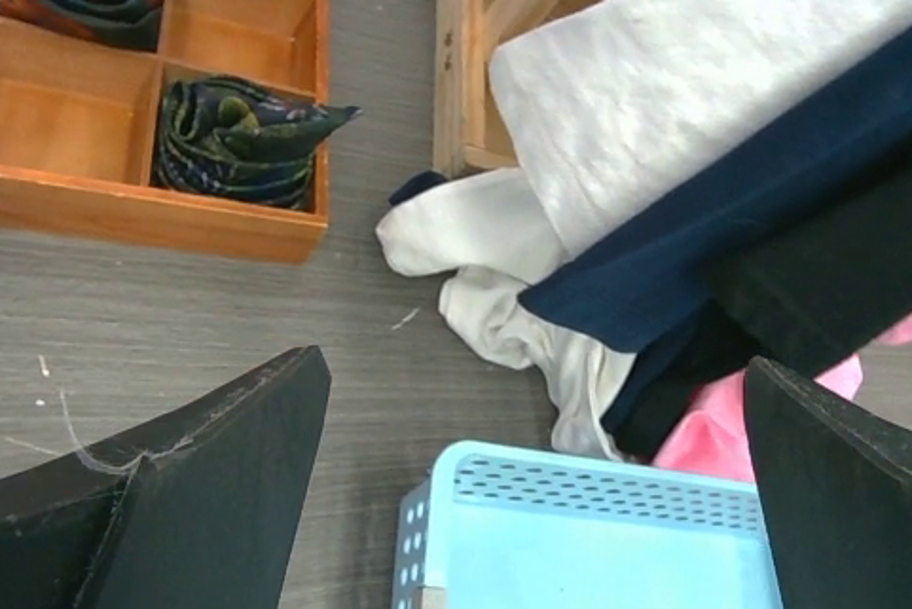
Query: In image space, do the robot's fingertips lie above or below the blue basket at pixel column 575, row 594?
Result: above
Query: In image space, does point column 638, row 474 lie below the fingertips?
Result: yes
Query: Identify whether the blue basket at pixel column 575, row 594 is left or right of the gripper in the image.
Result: right
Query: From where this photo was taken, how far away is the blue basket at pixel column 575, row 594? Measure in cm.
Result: 42.8
